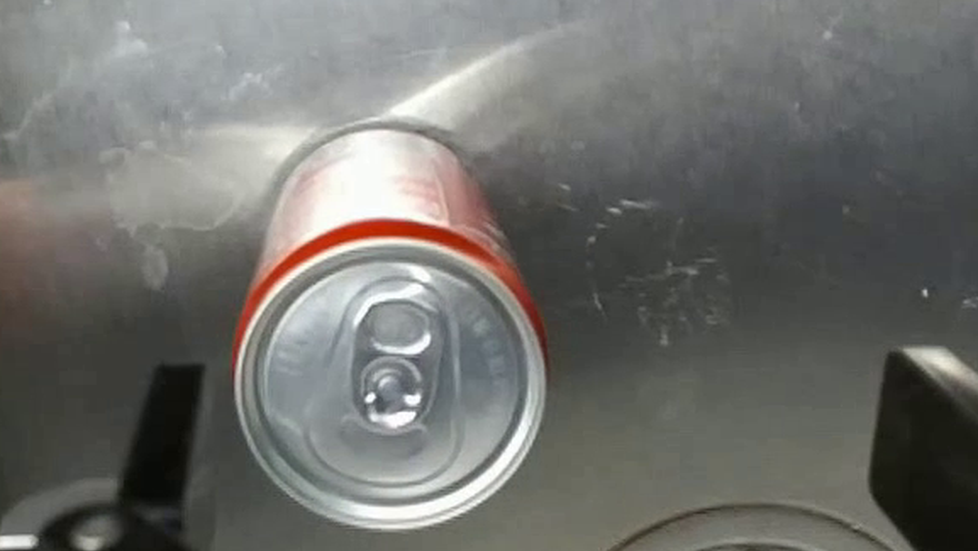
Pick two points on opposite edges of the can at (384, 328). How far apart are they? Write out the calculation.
True size ≈ 5.3 cm
Edges: (238, 328), (541, 328)
Apparent size = 541 − 238 = 303 px
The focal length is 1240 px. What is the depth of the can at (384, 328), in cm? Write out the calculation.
Depth = focal length × true size ÷ apparent size = 1240 × 5.3 ÷ 303 = 21.7 cm
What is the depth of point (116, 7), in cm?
30.8
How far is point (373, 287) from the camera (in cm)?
21.5
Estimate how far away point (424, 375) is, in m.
0.22
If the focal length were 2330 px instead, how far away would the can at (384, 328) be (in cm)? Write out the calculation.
Depth = focal length × true size ÷ apparent size = 2330 × 5.3 ÷ 303 = 40.8 cm
